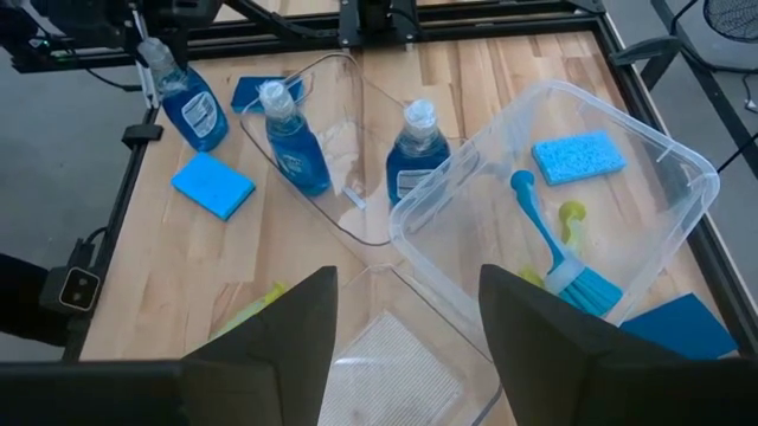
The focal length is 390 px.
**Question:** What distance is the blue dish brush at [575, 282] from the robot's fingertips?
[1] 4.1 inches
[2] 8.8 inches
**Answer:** 2

